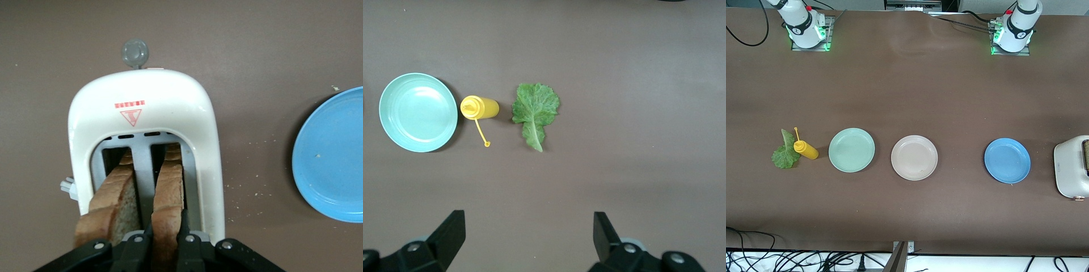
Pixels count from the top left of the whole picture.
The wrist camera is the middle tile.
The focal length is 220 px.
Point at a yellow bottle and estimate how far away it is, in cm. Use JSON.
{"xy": [479, 107], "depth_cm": 42.2}
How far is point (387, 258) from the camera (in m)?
0.105
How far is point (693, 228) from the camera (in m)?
0.602
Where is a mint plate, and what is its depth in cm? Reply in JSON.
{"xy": [418, 111], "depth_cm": 56.6}
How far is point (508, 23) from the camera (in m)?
0.539
